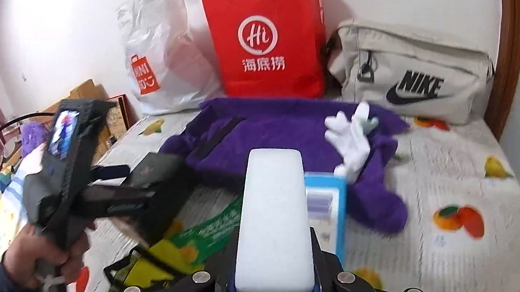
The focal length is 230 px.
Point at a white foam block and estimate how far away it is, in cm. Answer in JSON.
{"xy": [274, 264], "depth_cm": 8.2}
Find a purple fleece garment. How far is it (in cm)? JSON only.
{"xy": [274, 123], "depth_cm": 42.6}
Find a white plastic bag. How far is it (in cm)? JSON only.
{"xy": [174, 78], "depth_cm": 45.2}
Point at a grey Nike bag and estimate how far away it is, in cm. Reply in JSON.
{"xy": [411, 71], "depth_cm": 33.8}
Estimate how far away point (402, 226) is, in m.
0.231
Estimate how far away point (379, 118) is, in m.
0.346
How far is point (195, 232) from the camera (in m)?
0.252
